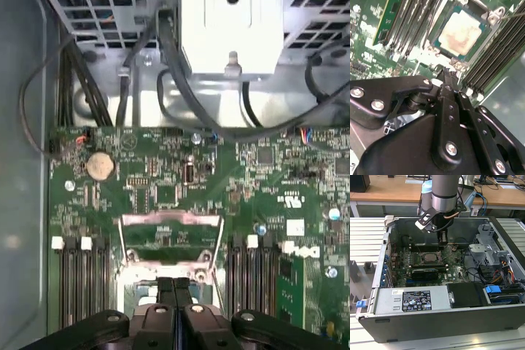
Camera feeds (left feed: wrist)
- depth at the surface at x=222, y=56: 13.8 centimetres.
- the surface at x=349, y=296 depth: 21.9 centimetres.
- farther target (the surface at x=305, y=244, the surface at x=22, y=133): The surface at x=305, y=244.
